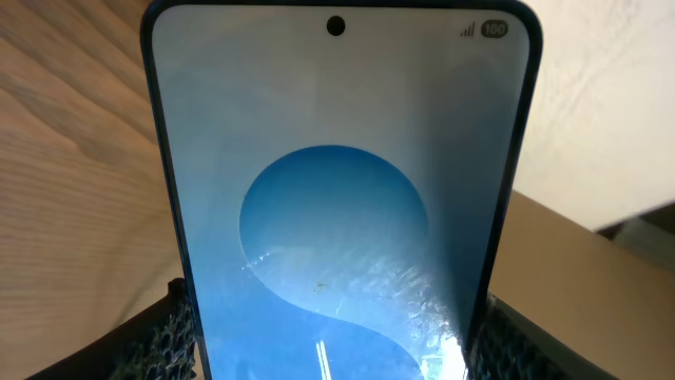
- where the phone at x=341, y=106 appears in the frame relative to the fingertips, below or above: above
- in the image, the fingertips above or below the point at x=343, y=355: above
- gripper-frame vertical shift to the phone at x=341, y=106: up by 0.06 m
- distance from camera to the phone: 0.07 m
